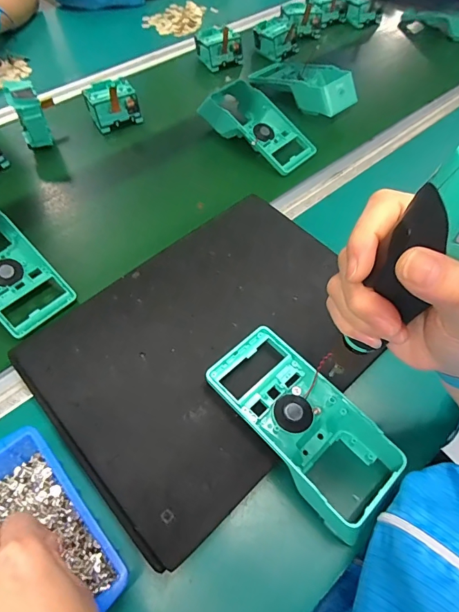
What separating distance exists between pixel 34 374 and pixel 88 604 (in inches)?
8.07

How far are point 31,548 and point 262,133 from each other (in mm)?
583

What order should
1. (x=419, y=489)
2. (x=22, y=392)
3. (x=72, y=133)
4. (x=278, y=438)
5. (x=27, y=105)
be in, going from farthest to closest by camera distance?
(x=72, y=133), (x=27, y=105), (x=22, y=392), (x=278, y=438), (x=419, y=489)

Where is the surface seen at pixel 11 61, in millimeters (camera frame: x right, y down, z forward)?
(-401, -446, 706)

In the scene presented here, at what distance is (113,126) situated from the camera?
618mm

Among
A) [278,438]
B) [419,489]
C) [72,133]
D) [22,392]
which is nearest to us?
[419,489]

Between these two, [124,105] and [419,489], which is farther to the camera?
[124,105]

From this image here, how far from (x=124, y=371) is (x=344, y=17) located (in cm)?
91.2

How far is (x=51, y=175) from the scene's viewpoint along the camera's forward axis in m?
0.576

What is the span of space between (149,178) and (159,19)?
0.485 meters

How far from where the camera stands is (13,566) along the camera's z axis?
0.671ft

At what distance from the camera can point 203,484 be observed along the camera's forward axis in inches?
12.54

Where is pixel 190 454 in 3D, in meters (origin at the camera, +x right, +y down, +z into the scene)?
(-0.035, 0.130, 0.331)

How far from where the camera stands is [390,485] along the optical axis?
12.28 inches

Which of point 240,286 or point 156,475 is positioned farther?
point 240,286

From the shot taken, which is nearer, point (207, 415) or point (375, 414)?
point (207, 415)

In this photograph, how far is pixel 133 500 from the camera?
0.304m

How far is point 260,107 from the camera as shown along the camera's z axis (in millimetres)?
623

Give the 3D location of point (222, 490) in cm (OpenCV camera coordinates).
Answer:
(-0.6, 15.5, 31.7)

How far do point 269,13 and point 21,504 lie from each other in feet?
3.299

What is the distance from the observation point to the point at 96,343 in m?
0.377

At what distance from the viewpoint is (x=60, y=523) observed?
305 millimetres

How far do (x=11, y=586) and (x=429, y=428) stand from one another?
356 millimetres
